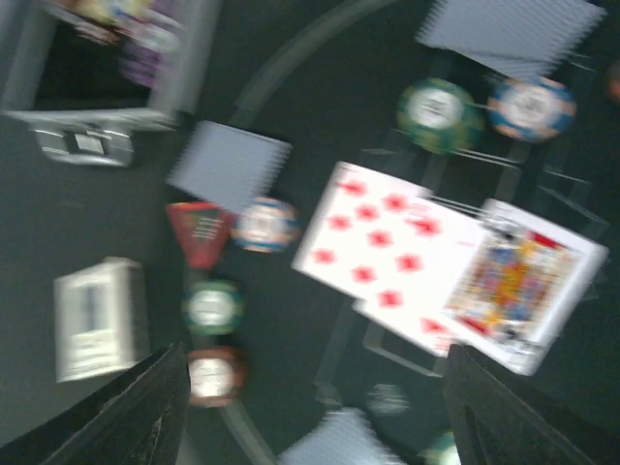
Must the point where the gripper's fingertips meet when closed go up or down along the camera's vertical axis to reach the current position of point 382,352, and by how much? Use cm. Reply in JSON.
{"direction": "down", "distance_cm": 4.2}

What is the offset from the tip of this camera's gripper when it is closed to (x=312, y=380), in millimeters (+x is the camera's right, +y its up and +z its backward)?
(1, -66, -160)

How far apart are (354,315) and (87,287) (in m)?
0.23

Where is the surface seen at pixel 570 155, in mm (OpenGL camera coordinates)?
(158, 47, -224)

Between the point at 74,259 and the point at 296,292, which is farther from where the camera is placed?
the point at 74,259

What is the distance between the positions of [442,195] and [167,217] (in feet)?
0.74

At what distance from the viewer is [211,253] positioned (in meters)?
0.29

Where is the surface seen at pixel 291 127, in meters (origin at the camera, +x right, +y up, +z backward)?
(-0.012, 0.084, -0.300)

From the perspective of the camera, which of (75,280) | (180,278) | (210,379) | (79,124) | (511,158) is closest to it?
(511,158)

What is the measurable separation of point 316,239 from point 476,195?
0.11 metres

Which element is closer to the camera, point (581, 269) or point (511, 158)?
point (581, 269)

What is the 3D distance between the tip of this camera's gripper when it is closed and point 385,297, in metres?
0.16

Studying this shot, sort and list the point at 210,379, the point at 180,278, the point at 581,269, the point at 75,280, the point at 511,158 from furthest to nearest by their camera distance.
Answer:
1. the point at 75,280
2. the point at 180,278
3. the point at 210,379
4. the point at 511,158
5. the point at 581,269

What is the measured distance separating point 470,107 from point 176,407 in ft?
0.76

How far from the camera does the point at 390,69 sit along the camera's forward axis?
0.28 metres

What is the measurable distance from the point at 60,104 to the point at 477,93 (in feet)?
1.24

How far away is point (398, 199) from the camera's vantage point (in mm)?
256

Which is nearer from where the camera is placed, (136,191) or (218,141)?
(218,141)

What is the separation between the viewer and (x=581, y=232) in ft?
0.70

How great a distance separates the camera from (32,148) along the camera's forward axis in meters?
0.42

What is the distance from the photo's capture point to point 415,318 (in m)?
0.24

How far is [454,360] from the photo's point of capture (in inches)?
3.47

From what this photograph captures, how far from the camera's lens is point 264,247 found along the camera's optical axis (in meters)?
0.27

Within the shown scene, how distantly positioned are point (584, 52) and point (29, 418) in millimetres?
526

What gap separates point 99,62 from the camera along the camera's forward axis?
0.39 m

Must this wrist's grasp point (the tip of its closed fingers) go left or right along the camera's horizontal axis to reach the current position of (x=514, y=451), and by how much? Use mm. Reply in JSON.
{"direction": "right", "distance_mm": 33}

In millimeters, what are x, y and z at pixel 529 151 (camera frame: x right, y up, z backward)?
(138, 51, -233)
